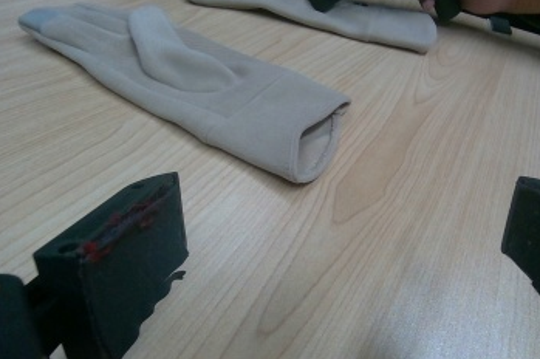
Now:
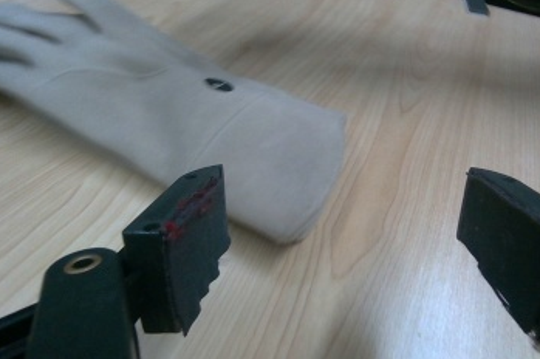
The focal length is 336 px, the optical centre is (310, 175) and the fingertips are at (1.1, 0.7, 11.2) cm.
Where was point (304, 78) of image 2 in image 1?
[328, 67]
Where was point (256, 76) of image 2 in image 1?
[284, 61]
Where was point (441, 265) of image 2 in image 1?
[436, 227]
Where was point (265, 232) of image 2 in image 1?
[278, 175]
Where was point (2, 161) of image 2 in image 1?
[60, 102]
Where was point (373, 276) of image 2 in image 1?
[371, 225]
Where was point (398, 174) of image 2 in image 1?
[405, 150]
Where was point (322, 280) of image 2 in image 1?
[323, 223]
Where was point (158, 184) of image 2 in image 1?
[189, 132]
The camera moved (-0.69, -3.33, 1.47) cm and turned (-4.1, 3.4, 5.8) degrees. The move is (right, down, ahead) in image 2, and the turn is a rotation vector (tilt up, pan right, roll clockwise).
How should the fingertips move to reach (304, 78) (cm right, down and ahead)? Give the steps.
Same point in image 1: (328, 67)
Lens distortion: small
Corrected for the turn = (328, 67) rotated by (4.1, -3.4, -5.8) degrees = (296, 40)
Parallax in y = 40 - 78 = -38 px
Pixels from centre = 40 - 175 = -135 px
Depth = (focal length * move down - pixels from centre * move ahead) / parallax = (336 * (-3.33) - (-135) * 1.47) / (-38) = (-1118.88 - (-198.45)) / (-38) = -920.43 / (-38) = 24.2 cm
Right of the camera = (x - centre x) * depth / focal length = (304 - 310) * 24.2 / 336 = -0.4 cm
Down from the camera = (y - centre y) * depth / focal length = (78 - 175) * 24.2 / 336 = -7.0 cm
Offset = (right, down, depth) - fingertips = (-0.4, -7.0, 24.2) - (1.1, 0.7, 11.2) = (-1.5, -7.7, 13.0) cm
Would the fingertips close on that exact spot? no
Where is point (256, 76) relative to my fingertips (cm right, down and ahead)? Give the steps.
Same point in image 1: (284, 61)
Lens distortion: small
Corrected for the turn = (284, 61) rotated by (4.1, -3.4, -5.8) degrees = (250, 37)
Parallax in y = 37 - 76 = -39 px
Pixels from centre = 37 - 175 = -138 px
Depth = (focal length * move down - pixels from centre * move ahead) / parallax = (336 * (-3.33) - (-138) * 1.47) / (-39) = (-1118.88 - (-202.86)) / (-39) = -916.02 / (-39) = 23.5 cm
Right of the camera = (x - centre x) * depth / focal length = (256 - 310) * 23.5 / 336 = -3.8 cm
Down from the camera = (y - centre y) * depth / focal length = (76 - 175) * 23.5 / 336 = -6.9 cm
Offset = (right, down, depth) - fingertips = (-3.8, -6.9, 23.5) - (1.1, 0.7, 11.2) = (-4.9, -7.6, 12.3) cm
Would the fingertips close on that exact spot? no
